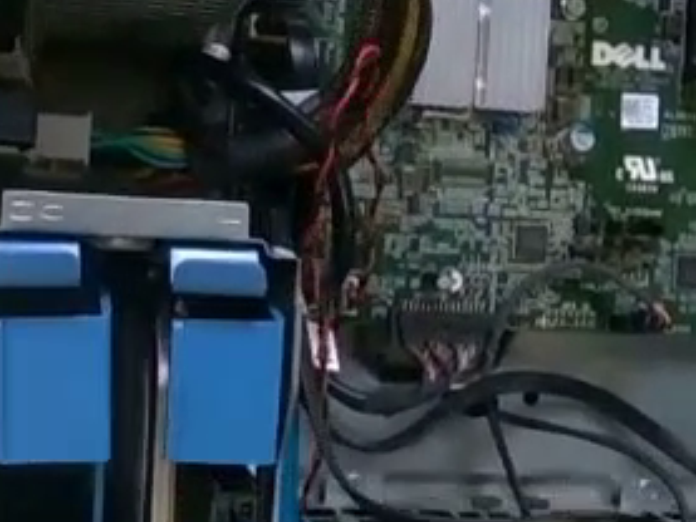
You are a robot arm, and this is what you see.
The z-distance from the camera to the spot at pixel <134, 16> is 25.5 centimeters.
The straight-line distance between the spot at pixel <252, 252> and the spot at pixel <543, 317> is 18.7 centimeters.
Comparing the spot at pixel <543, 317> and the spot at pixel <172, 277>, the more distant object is the spot at pixel <543, 317>.
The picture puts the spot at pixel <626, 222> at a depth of 34.9 centimeters.
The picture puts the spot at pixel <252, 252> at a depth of 17.7 centimeters.
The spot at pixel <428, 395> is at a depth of 32.4 centimeters.
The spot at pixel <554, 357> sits 35.7 centimeters from the camera.
